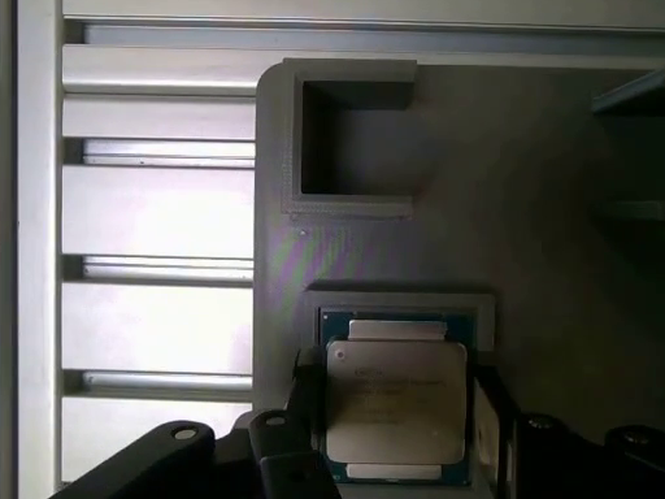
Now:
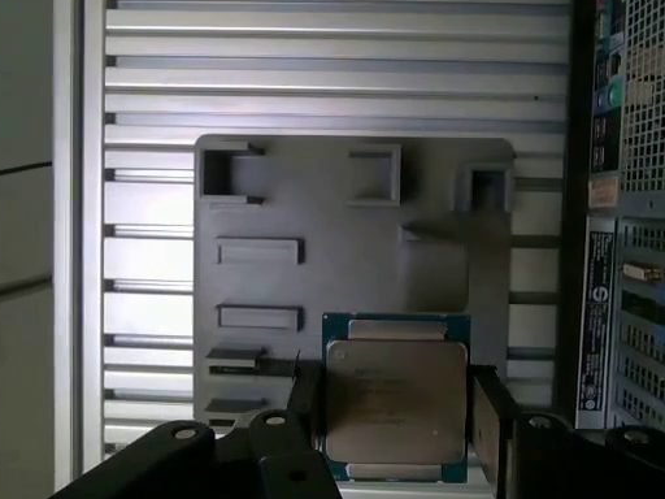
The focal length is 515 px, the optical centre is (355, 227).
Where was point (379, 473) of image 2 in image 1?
moved
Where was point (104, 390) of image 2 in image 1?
out of view
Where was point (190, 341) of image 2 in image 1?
hidden
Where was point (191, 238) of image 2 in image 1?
[247, 285]
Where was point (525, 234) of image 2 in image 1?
out of view
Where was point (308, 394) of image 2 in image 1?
on the gripper
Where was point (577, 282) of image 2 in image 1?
out of view
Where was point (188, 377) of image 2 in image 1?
out of view
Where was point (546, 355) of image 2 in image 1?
out of view
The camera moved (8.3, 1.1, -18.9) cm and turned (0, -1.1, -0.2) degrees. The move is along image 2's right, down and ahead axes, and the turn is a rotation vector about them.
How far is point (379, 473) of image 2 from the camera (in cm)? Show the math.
Match in image 1: it moved, so can't triangulate
Estimated depth: about 15.7 cm
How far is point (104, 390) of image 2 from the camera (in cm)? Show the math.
Match in image 1: out of view, so can't triangulate
Estimated depth: about 37.2 cm
